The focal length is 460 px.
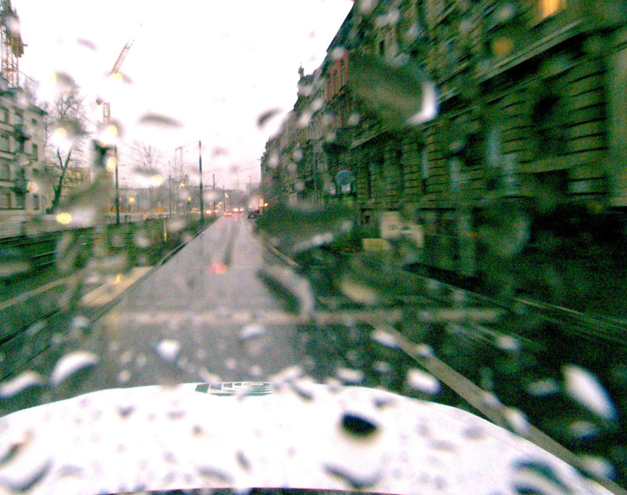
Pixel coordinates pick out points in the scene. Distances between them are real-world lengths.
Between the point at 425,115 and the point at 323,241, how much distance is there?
30.3ft

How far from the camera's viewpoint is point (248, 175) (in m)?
63.8

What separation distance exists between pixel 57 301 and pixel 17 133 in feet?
170

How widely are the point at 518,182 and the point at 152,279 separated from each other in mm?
13936

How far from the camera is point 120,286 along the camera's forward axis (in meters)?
8.89

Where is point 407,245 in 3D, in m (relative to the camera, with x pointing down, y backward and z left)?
(-0.14, -18.74, -3.36)

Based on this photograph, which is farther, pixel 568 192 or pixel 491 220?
pixel 491 220

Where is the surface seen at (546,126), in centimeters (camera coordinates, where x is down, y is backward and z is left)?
(-426, -1767, -787)

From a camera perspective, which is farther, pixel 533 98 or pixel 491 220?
pixel 491 220

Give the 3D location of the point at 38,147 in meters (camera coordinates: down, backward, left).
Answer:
(-12.53, -53.21, 35.48)

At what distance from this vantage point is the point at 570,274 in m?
11.1

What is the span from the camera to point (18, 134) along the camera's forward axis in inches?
1829

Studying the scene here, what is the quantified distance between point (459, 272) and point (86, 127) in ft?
213

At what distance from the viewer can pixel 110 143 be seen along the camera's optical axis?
31.1ft

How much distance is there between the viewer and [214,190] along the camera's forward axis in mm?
53121

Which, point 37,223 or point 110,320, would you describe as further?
point 37,223

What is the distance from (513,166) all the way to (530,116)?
5.95 feet

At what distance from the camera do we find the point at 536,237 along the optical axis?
18229 mm

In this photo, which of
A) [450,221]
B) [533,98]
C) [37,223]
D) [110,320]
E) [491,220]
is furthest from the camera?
[37,223]

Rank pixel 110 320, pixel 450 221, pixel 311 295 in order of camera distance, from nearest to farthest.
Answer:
pixel 110 320 → pixel 311 295 → pixel 450 221

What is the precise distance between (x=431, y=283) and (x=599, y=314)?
3283 mm

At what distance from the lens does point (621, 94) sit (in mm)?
13940

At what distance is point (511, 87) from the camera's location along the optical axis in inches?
716
